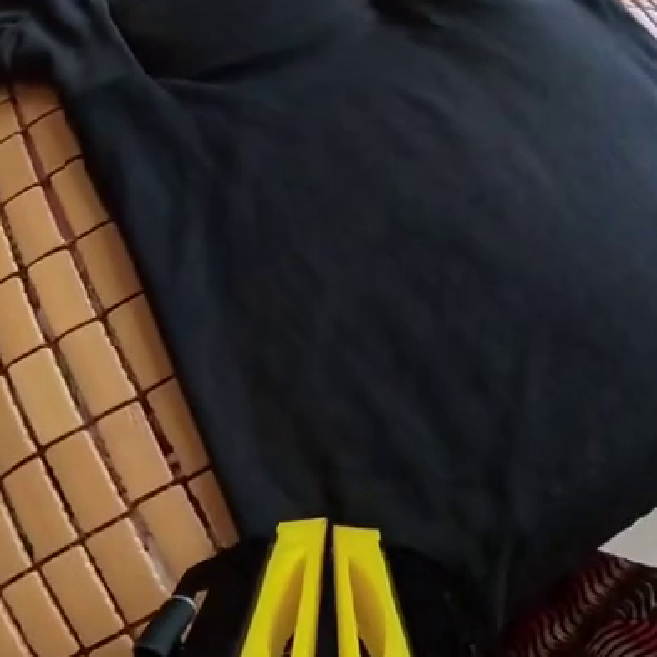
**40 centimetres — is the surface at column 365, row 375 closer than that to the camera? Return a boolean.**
true

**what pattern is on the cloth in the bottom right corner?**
wavy dark red stripes

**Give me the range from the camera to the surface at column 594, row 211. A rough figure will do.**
approximately 22 centimetres

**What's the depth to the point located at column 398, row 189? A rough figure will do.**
approximately 21 centimetres

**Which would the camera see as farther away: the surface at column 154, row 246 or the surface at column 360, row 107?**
the surface at column 360, row 107

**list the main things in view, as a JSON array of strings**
["black garment", "tan tiled mat", "yellow gripper fingers", "dark red patterned cloth"]

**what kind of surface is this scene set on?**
It's a mat of tan rectangular tiles with dark gaps between them.

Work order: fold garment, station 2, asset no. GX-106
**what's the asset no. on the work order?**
The asset number is GX-106.

